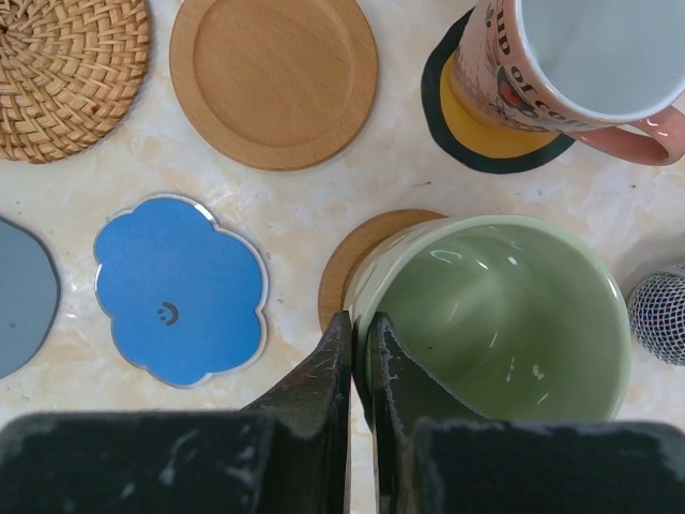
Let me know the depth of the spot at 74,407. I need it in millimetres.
219
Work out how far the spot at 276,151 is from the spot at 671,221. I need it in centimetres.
21.4
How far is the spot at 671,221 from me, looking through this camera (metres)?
0.240
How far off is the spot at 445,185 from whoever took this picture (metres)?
0.225
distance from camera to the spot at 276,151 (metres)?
0.210
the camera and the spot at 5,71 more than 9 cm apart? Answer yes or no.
yes
